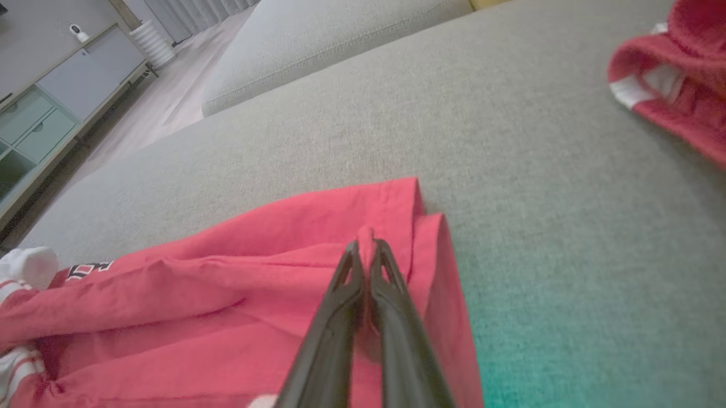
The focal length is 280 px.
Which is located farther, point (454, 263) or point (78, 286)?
point (78, 286)

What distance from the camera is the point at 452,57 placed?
0.23m

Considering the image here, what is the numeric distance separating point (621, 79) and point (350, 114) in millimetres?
167

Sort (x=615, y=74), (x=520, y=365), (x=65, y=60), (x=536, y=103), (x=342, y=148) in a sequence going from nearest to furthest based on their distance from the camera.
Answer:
(x=520, y=365) → (x=615, y=74) → (x=536, y=103) → (x=342, y=148) → (x=65, y=60)

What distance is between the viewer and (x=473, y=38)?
23.6cm

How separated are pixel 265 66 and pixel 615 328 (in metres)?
0.59

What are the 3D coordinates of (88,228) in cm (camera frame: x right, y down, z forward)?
(-30.2, 0.2, 29.6)

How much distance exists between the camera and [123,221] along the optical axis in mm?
268

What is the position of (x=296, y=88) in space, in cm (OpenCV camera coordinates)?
(-7.4, -15.4, 30.9)

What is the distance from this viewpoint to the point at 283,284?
0.13m

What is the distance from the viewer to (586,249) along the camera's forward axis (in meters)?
0.11

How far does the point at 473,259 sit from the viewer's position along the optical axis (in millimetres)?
126

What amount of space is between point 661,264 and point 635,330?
2.9 centimetres

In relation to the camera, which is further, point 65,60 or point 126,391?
point 65,60

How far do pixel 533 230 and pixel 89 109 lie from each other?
2.84 m

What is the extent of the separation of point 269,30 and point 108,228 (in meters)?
0.49

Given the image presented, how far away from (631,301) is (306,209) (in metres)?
0.14

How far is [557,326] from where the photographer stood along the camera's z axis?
104mm

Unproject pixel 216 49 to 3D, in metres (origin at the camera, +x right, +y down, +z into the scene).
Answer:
(-1.229, -1.488, 2.296)

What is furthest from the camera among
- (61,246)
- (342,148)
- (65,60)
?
(65,60)

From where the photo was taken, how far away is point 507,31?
0.736 ft

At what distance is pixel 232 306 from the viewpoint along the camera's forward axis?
0.491 feet

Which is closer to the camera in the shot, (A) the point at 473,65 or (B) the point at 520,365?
(B) the point at 520,365
